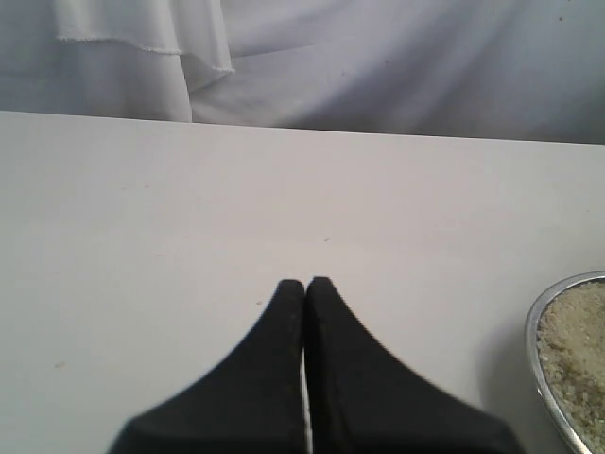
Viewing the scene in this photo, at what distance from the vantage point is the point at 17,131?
616 mm

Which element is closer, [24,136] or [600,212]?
[600,212]

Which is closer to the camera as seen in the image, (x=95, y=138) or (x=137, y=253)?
(x=137, y=253)

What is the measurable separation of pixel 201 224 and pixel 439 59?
0.546 meters

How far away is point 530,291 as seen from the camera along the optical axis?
1.284 feet

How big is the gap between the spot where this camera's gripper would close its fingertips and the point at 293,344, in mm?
36

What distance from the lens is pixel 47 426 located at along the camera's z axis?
29.3 centimetres

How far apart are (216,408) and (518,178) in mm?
556

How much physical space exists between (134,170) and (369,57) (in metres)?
0.448

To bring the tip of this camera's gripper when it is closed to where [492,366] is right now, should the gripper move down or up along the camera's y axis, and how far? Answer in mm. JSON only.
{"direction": "down", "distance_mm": 80}

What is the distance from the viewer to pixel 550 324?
1.022 ft

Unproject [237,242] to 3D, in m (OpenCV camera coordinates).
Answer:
(-0.060, 0.035, 0.439)

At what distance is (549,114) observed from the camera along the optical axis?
0.836m

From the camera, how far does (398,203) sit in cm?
50.0

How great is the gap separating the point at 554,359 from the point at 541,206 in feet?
0.813

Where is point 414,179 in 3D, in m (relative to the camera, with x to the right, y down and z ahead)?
(0.132, -0.031, 0.541)

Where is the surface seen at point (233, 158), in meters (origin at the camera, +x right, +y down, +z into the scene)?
(-0.084, -0.059, 0.574)

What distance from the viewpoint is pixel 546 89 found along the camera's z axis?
0.812 m

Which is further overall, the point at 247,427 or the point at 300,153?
the point at 300,153

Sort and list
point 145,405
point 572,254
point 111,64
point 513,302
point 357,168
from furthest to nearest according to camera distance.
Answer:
point 111,64 → point 357,168 → point 572,254 → point 513,302 → point 145,405

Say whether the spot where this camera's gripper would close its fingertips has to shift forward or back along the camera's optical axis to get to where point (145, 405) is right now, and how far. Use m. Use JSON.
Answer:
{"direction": "forward", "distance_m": 0.179}

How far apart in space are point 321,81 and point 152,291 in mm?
535

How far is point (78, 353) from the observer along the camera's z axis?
336 mm

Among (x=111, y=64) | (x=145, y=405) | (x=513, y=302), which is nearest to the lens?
(x=145, y=405)

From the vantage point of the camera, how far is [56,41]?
0.744 meters

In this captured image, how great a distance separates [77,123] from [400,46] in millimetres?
516

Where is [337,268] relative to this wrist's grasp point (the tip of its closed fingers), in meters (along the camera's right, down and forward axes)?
(0.031, 0.023, 0.294)
